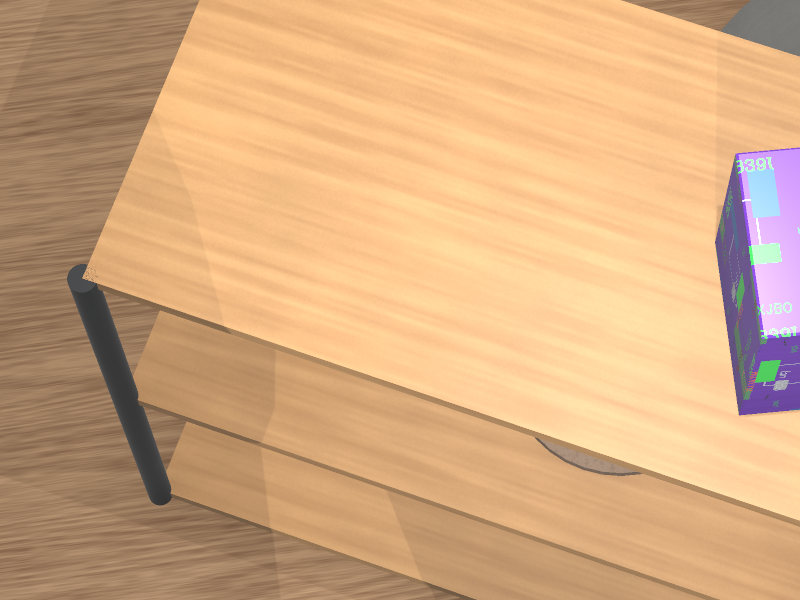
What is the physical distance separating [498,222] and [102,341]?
0.156m

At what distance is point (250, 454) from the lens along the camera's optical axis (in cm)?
127.3

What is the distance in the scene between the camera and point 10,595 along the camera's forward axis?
1261 millimetres

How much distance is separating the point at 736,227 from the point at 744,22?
393 mm

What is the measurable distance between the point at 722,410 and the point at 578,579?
0.898 ft

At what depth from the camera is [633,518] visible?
3.675ft

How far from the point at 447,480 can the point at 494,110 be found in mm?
168

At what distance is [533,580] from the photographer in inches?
49.27

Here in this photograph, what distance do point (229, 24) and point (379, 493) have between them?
0.292m

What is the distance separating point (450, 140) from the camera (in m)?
1.028

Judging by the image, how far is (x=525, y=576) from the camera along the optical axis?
4.108 ft

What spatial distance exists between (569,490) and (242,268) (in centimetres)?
18.5

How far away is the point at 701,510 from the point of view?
1121mm

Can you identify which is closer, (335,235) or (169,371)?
(335,235)

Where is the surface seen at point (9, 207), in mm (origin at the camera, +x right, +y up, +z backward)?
(-178, 42, -1322)

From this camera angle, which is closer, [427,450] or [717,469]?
[717,469]

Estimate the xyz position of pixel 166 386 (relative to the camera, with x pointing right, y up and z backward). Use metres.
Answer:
(-0.092, -0.034, -1.142)

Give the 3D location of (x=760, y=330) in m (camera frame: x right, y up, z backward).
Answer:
(0.114, -0.010, -0.915)

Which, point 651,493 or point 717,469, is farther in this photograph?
point 651,493

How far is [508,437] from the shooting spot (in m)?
1.132

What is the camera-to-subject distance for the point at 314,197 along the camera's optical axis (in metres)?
1.022
